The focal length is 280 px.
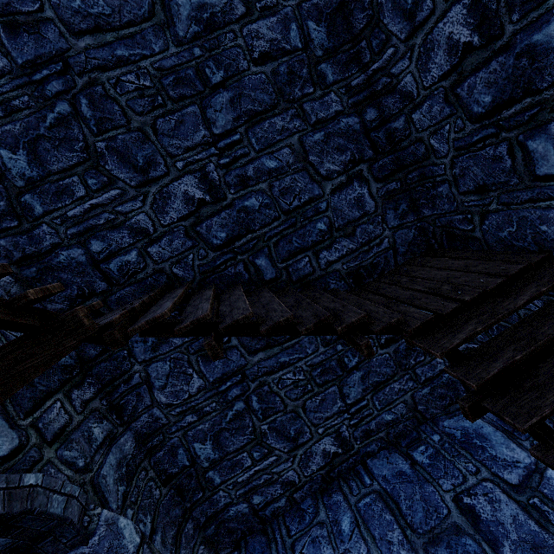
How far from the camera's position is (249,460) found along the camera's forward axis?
4871 mm

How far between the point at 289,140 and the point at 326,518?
6.30 metres

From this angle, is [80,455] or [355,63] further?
[355,63]

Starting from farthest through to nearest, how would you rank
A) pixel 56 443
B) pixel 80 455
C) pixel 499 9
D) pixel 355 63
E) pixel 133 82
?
1. pixel 355 63
2. pixel 133 82
3. pixel 80 455
4. pixel 56 443
5. pixel 499 9

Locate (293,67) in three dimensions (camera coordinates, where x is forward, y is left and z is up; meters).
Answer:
(4.21, -0.26, 3.19)

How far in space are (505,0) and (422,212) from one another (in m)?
2.63

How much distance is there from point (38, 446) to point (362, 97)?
6232mm

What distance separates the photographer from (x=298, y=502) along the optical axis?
5.17 metres

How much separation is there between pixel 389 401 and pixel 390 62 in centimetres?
561

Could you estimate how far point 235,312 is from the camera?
2.75 meters

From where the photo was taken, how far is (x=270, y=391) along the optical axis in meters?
4.79

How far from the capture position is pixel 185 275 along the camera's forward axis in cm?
428

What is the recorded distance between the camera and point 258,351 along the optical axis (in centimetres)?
466

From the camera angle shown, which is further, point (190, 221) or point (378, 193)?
point (378, 193)

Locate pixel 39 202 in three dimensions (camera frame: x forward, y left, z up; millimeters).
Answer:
(3793, 3254, 1025)

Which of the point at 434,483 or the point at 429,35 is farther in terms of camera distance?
the point at 434,483

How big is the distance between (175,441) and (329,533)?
2.92 meters

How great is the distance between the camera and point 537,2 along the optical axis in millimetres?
2354

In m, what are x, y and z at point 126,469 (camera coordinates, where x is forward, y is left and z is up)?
(3.95, 2.14, -2.74)

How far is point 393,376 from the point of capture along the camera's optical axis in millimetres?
5230

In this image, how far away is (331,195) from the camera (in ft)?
15.0

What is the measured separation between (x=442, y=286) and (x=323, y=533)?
14.6 ft

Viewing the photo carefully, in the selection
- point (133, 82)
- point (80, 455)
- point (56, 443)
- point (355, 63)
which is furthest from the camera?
point (355, 63)
